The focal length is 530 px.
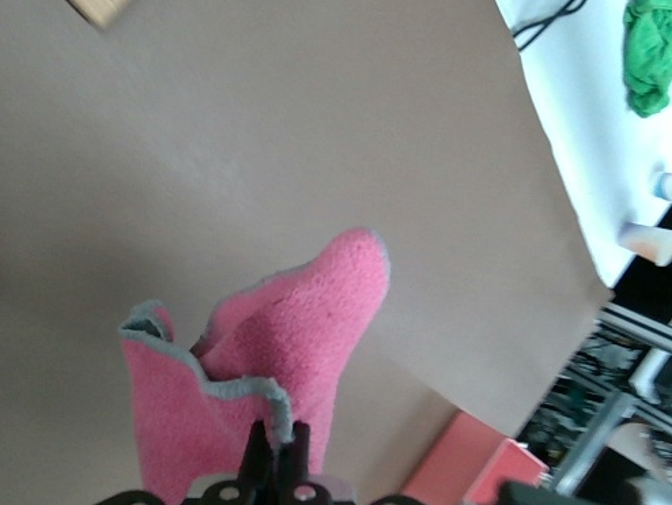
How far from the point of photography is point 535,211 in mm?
869

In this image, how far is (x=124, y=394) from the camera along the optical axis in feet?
1.641

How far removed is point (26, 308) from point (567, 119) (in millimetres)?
777

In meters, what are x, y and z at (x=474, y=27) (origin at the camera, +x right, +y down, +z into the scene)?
(0.161, -0.262, 0.632)

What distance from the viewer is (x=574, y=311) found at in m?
1.112

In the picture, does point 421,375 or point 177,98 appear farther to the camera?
point 421,375

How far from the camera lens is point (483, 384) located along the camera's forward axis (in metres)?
0.976

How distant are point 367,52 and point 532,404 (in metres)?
0.904

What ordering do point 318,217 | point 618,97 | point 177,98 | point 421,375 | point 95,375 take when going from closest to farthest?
point 177,98 → point 95,375 → point 318,217 → point 421,375 → point 618,97

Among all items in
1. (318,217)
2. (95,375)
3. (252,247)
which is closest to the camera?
(95,375)

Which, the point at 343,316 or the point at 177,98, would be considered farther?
the point at 177,98

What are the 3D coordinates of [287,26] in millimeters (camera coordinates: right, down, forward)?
(-44, -203, 481)

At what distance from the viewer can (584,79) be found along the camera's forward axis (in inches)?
32.21

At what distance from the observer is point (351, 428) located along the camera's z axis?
0.762 metres

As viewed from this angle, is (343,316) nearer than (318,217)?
Yes

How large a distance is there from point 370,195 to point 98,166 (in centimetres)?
30.7

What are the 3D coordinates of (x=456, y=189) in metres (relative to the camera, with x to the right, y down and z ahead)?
(0.161, -0.083, 0.718)

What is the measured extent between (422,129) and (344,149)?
11.8cm

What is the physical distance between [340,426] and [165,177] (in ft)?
1.487

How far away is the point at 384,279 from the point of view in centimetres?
15.8

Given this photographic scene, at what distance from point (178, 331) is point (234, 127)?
205mm

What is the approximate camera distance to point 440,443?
93.0cm

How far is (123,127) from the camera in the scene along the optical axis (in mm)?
420
